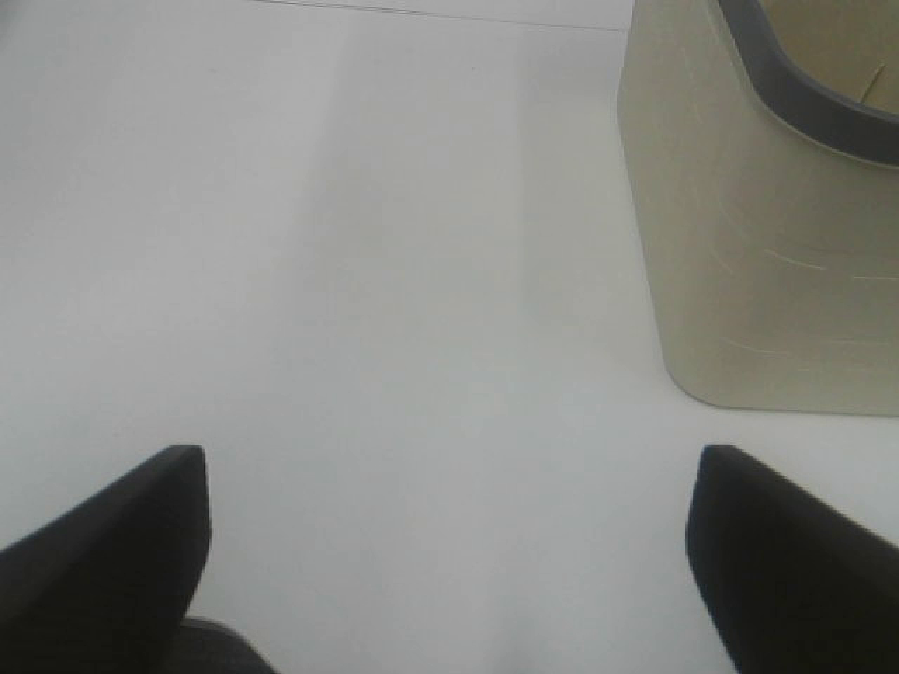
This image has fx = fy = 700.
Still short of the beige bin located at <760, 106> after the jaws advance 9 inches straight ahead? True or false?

false

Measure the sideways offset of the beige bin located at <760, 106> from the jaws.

From here, 12.2 centimeters right.

